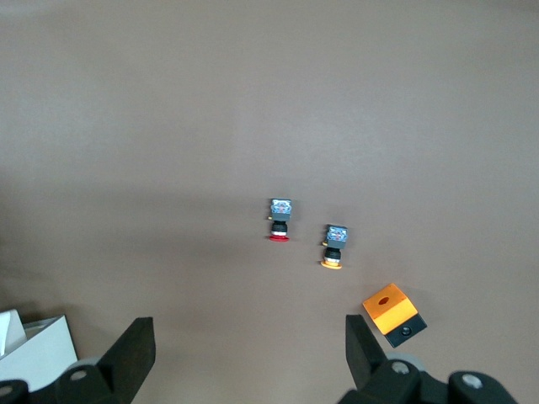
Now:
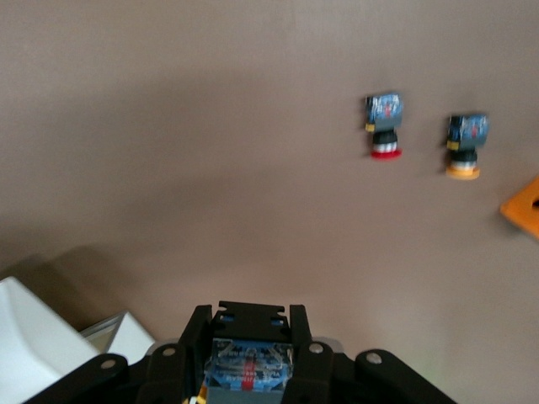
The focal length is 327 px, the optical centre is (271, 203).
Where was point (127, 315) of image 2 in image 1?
[62, 318]
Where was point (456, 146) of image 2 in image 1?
[325, 243]
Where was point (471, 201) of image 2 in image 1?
[341, 292]
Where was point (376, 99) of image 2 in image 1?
[275, 200]
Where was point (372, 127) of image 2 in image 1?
[271, 218]
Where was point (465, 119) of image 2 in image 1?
[332, 227]
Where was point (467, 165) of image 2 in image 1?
[334, 259]
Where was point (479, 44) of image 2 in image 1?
[345, 184]
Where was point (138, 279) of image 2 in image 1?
[83, 291]
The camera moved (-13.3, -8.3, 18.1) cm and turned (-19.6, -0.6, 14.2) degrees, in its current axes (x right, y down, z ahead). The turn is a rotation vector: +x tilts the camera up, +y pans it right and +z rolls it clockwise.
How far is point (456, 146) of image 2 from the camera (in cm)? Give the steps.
In image 1: (325, 243)
Lens distortion: small
Without the rotation = (325, 243) rotated by (19.6, 0.6, -14.2) degrees = (324, 115)
Disparity in x = 324 - 456 = -132 px
Pixels from centre = 324 - 271 = 53 px
Depth = (focal length * move right - pixels from centre * move ahead) / disparity = (327 * (-13.3) - 53 * 18.1) / (-132) = (-4349.1 - 959.3) / (-132) = -5308.4 / (-132) = 40.2 cm
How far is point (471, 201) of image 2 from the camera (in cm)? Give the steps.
In image 1: (341, 292)
Lens distortion: small
Without the rotation = (341, 292) rotated by (19.6, 0.6, -14.2) degrees = (348, 159)
Disparity in x = 348 - 471 = -123 px
Pixels from centre = 348 - 271 = 77 px
Depth = (focal length * move right - pixels from centre * move ahead) / disparity = (327 * (-13.3) - 77 * 18.1) / (-123) = (-4349.1 - 1393.7) / (-123) = -5742.8 / (-123) = 46.7 cm
